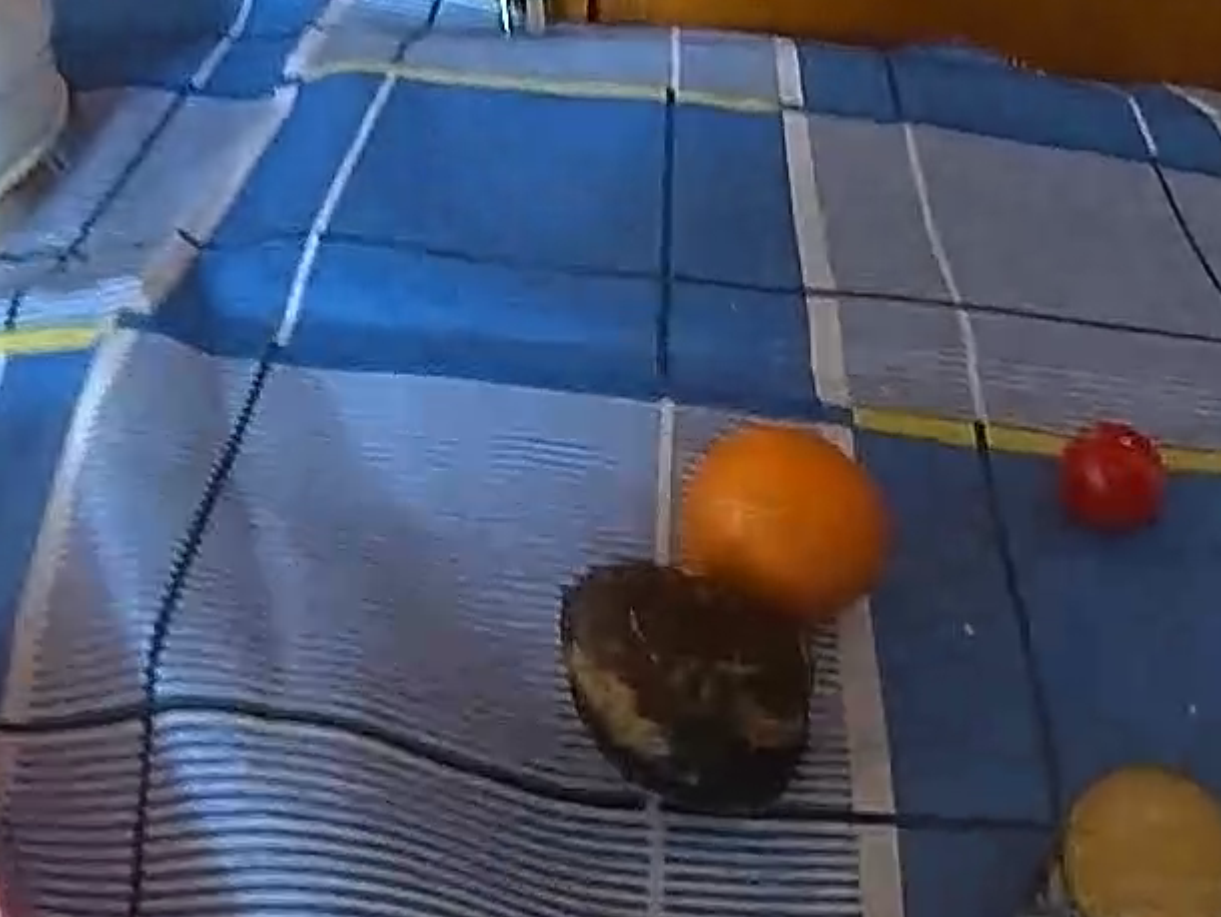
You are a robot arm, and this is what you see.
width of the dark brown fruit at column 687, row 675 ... 0.043 meters
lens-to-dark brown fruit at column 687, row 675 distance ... 0.201 meters
